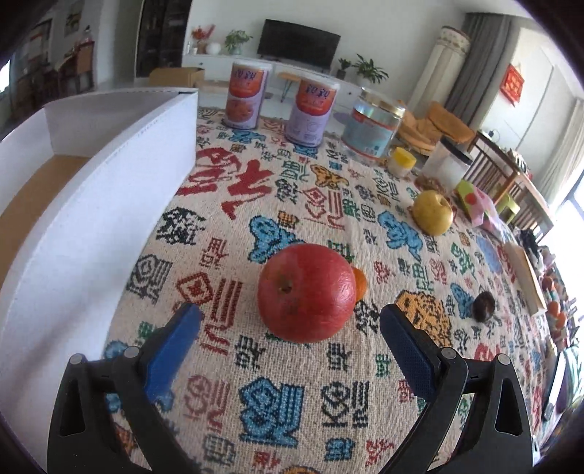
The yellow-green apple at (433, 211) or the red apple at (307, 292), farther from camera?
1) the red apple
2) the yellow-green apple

2)

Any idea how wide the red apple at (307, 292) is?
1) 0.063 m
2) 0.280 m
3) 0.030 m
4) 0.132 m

1)

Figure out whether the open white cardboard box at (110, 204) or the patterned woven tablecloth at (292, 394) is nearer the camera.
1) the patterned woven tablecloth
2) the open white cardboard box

2)

